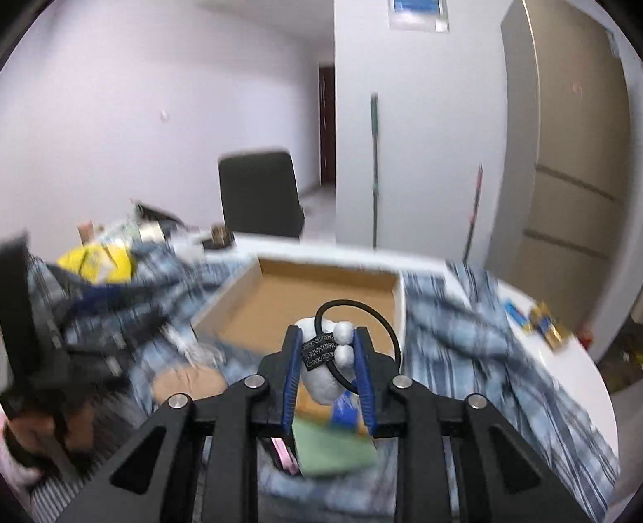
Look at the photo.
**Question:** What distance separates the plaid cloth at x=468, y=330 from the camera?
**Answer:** 26.2 centimeters

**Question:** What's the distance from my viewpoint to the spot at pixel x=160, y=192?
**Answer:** 160.1 centimeters

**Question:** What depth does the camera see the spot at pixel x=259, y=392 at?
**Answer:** 7.3 centimeters

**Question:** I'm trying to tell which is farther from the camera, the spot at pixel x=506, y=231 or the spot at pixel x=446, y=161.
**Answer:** the spot at pixel x=446, y=161

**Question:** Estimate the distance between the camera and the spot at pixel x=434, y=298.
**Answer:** 35.1 centimeters

